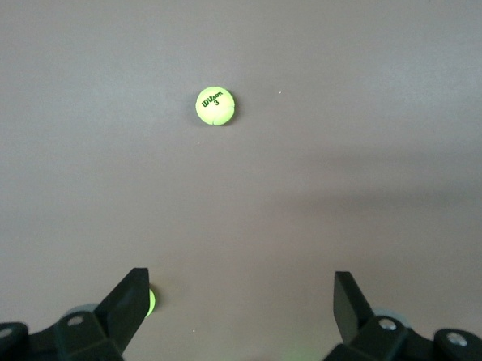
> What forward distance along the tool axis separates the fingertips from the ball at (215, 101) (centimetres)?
38.8
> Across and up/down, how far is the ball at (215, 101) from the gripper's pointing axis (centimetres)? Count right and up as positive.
[-7.0, 14.7]
